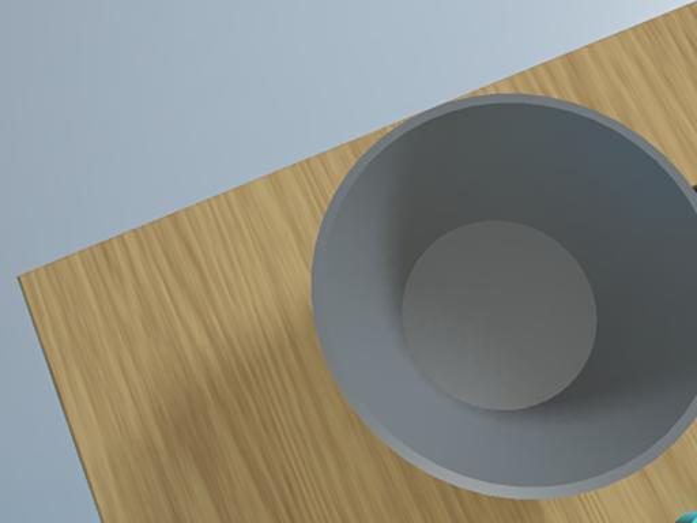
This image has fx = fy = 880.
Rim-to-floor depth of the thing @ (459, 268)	5.2 cm
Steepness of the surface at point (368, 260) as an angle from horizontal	56°
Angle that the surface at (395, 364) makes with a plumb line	34°
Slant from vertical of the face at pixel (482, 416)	34°
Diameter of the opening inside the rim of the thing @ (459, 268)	15.9 cm
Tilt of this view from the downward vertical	16°
